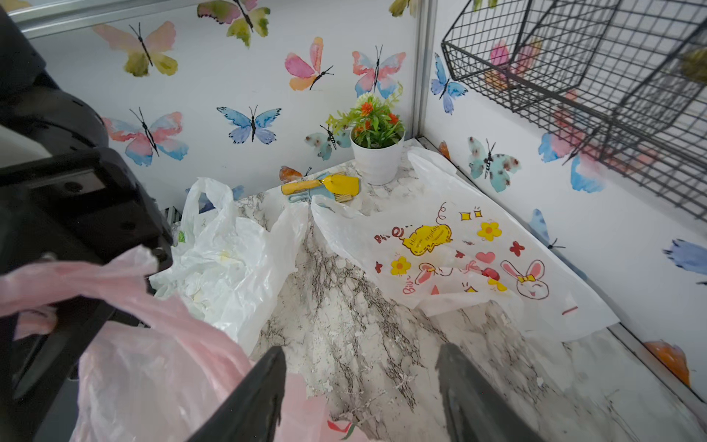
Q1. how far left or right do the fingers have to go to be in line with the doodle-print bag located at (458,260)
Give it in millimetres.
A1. Roughly 163 mm to the right.

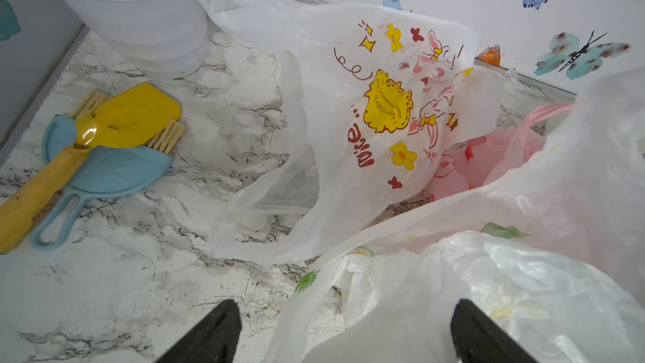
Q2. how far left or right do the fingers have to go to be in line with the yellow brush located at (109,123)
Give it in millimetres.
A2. Roughly 255 mm to the left.

